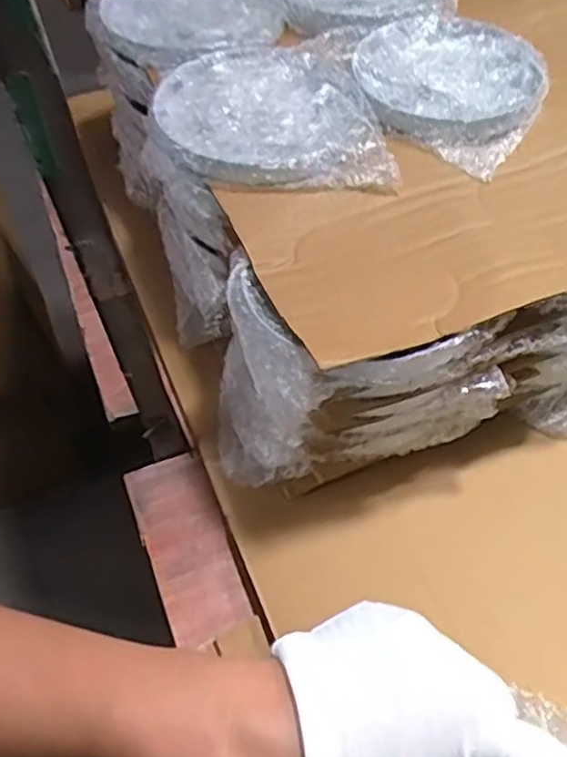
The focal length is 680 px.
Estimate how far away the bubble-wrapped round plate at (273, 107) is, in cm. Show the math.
Edge pixels: (148, 124), (380, 126)
Actual size ≈ 15.5 cm
Size in the image = sqrt((380 - 148)^2 + (126 - 124)^2) = 232 px
Depth = focal length * actual size / size in the image = 680 * 15.5 / 232 = 45.4 cm
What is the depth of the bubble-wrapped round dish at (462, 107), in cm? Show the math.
Edge pixels: (364, 37), (528, 129)
Actual size ≈ 13.6 cm
Size in the image = sqrt((528 - 364)^2 + (129 - 37)^2) = 188 px
Depth = focal length * actual size / size in the image = 680 * 13.6 / 188 = 49.2 cm
